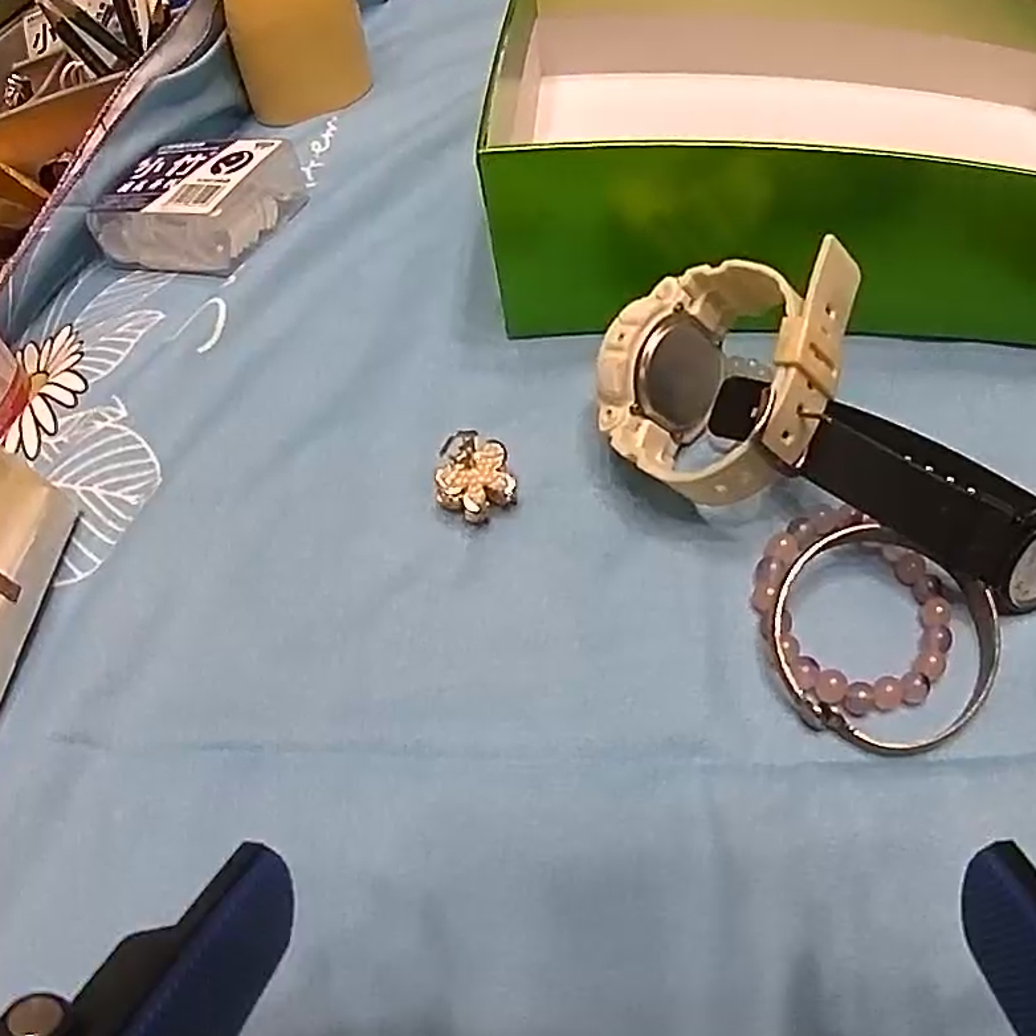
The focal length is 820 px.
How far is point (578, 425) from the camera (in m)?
0.234
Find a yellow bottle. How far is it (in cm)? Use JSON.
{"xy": [296, 35], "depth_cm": 30.0}
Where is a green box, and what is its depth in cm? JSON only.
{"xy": [693, 106], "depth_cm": 32.4}
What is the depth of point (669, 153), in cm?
19.1
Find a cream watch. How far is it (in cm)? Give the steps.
Pixel: (664, 363)
Opposite edges: (596, 413), (840, 355)
Span in pixels = sqrt((840 - 596)**2 + (413 - 355)**2) = 251 px
True span ~ 6.5 cm
Distance = focal length * true span / span in pixels = 820 * 6.5 / 251 = 21.2 cm
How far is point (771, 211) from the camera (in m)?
0.208
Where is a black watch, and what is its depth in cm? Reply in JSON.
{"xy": [988, 531], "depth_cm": 18.4}
